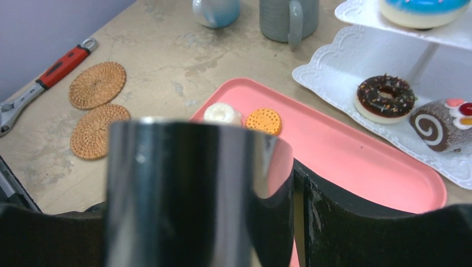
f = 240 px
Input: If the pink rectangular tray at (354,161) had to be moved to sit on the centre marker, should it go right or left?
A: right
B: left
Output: B
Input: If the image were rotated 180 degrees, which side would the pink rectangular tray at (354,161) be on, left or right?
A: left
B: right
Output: A
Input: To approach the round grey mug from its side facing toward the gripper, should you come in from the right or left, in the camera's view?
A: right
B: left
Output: B
